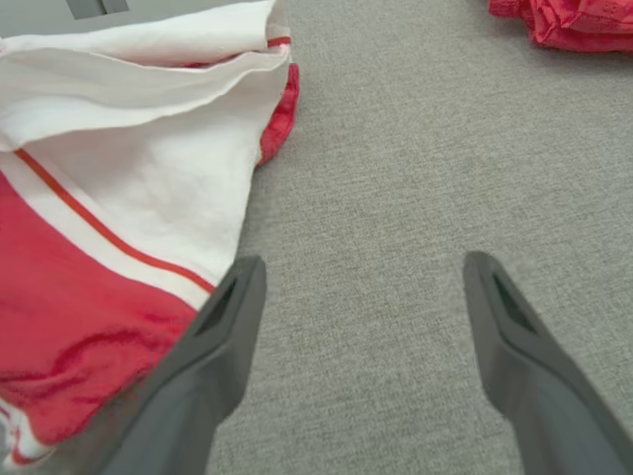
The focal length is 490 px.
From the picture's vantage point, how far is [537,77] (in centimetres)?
25.8

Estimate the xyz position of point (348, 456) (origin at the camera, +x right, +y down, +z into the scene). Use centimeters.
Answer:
(0.9, 6.5, 14.7)

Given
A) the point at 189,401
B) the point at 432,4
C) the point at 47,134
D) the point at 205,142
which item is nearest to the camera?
the point at 189,401

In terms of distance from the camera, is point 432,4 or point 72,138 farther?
point 432,4

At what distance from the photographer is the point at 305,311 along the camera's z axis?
176mm

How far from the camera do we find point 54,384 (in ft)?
0.452

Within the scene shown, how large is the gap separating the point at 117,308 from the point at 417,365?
3.81 inches

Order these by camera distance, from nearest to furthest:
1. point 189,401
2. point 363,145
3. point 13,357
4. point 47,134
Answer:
1. point 189,401
2. point 13,357
3. point 47,134
4. point 363,145

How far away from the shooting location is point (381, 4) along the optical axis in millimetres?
346

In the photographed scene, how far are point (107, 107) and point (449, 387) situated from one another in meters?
0.157

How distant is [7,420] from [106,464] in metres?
0.120

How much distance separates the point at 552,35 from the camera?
0.251 m

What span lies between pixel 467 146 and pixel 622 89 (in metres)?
0.098

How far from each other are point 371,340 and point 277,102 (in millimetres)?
112

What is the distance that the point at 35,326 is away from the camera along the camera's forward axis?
0.149m

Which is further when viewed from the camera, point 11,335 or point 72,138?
point 72,138

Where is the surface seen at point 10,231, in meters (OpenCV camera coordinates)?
(-0.107, -0.002, 0.175)

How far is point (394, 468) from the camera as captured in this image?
14.4 centimetres

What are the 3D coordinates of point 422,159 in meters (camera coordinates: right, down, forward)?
(0.047, -0.035, 0.221)

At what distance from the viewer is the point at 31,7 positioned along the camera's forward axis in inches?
26.44

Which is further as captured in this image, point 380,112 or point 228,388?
point 380,112

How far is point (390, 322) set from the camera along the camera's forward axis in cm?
17.1

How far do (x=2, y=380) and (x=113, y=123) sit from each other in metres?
0.091
